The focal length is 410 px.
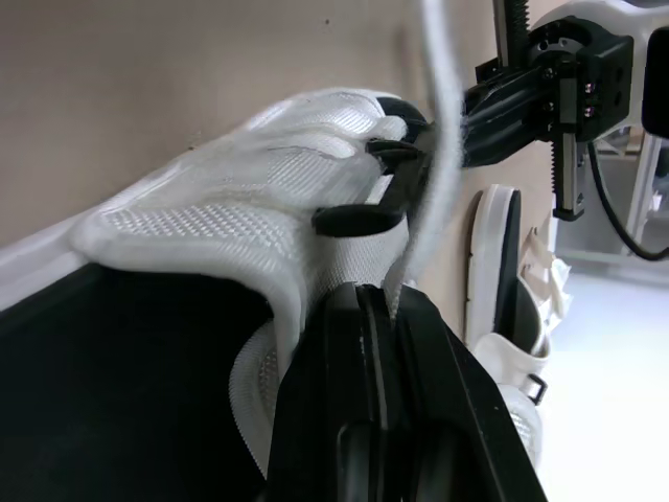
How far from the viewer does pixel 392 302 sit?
7.6 cm

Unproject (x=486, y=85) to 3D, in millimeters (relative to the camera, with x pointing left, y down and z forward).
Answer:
(-62, -67, 160)

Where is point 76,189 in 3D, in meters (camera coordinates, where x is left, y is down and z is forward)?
(0.054, -0.013, 0.085)

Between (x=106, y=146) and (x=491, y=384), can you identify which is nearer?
(x=491, y=384)

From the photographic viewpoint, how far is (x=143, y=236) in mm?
80

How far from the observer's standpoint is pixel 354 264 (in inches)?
3.37

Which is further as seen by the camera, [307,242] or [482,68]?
[482,68]

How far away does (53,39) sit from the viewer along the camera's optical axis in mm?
78

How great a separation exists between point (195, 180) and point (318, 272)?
3.8cm

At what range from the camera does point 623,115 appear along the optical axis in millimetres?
174

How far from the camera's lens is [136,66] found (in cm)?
9.3

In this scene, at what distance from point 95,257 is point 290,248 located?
0.131ft

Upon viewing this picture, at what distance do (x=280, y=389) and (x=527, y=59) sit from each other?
185 millimetres

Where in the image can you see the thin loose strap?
(439, 124)

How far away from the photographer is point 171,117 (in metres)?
0.10

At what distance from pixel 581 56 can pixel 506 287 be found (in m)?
0.20

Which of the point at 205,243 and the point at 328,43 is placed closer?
the point at 205,243

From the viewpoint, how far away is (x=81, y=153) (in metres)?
0.09
